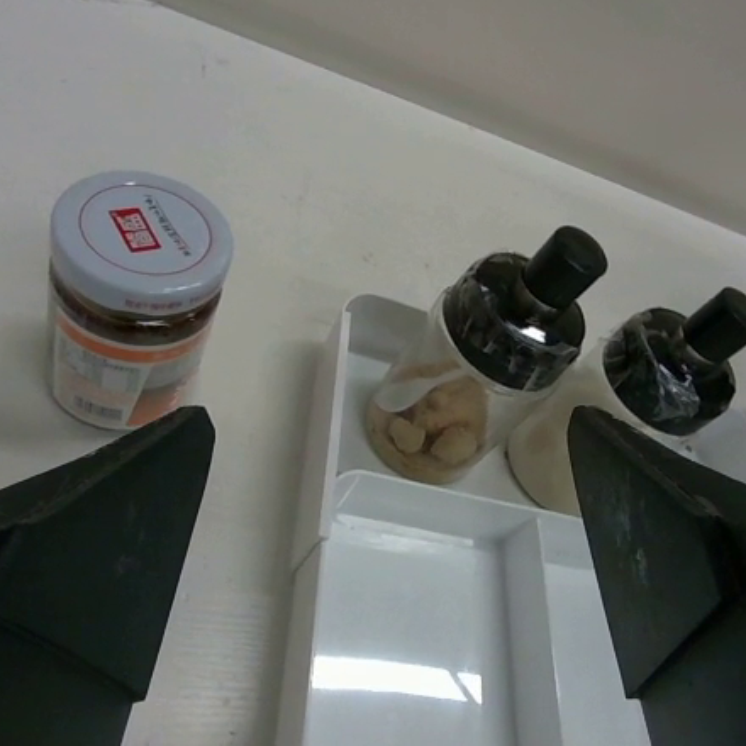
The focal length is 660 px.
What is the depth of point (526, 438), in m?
0.349
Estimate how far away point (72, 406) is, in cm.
26.9
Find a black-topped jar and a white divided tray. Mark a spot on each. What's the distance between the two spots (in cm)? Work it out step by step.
Black-topped jar: pixel (506, 331), depth ≈ 25.8 cm
White divided tray: pixel (448, 623), depth ≈ 29.0 cm
Offset in the image plane ≈ 12.9 cm
Depth offset = 29.0 − 25.8 = 3.2 cm
Distance = √(offset in the image plane² + depth offset²) = √(12.9² + 3.2²) = 13.3 cm
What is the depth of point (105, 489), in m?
0.101
